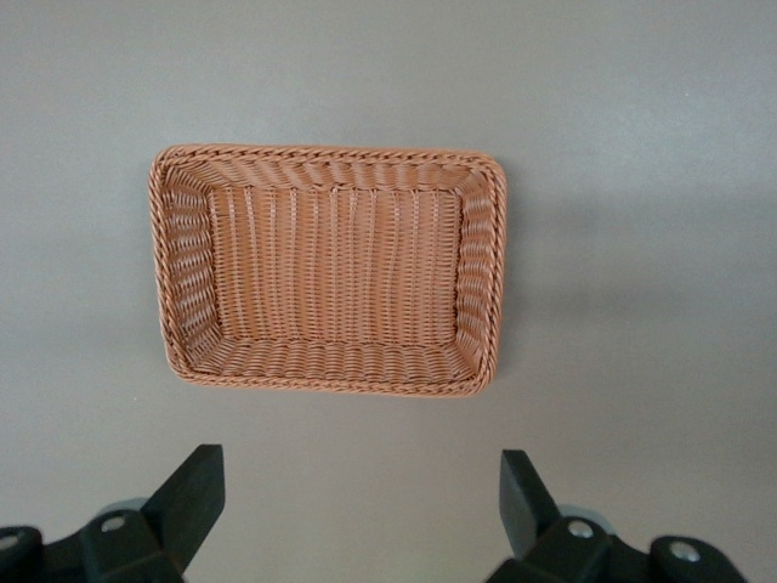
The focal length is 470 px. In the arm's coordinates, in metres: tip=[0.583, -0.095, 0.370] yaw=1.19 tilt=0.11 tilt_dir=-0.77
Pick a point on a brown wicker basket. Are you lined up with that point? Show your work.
Brown wicker basket: pixel (327, 156)
Spot straight below the gripper: (396, 290)
Error right in the image ≈ -0.062 m
Error up in the image ≈ 0.140 m
Image right, in the arm's axes = (cos(yaw), sin(yaw)) = (cos(1.19), sin(1.19)) = (0.372, 0.928)
Image up, in the arm's axes = (-sin(yaw), cos(yaw)) = (-0.928, 0.372)
Move = error right × image right + error up × image up = -0.062 × (0.372, 0.928) + 0.140 × (-0.928, 0.372) = (-0.153, -0.005) m
Target = tip + move = (0.583, -0.095) + (-0.153, -0.005) = (0.430, -0.100) m
Length of the move = √((-0.153)² + (-0.005)²) = 0.153 m
Lined up (within 0.02 m)? 0.153 ≥ 0.02, so no
